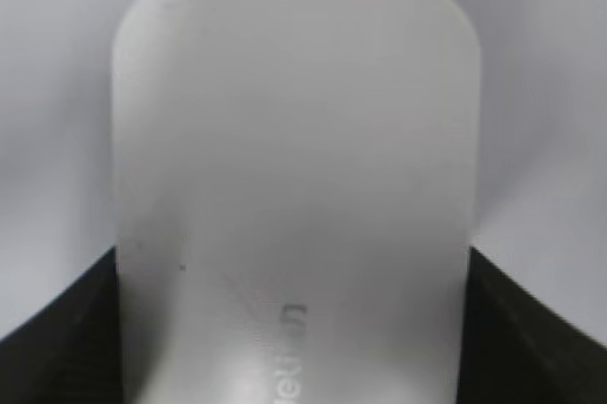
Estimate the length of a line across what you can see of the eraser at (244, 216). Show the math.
Real size ≈ 6.2 cm
Edge pixels: (117, 216), (472, 216)
Size in the image = 472 - 117 = 355 px
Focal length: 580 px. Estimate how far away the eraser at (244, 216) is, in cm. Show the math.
Distance = focal length × real size / size in the image = 580 × 6.2 / 355 = 10.1 cm
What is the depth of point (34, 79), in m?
0.130
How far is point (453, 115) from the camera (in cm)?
9.8
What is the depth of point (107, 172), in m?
0.136
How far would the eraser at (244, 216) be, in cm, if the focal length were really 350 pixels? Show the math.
Distance = focal length × real size / size in the image = 350 × 6.2 / 355 = 6.1 cm
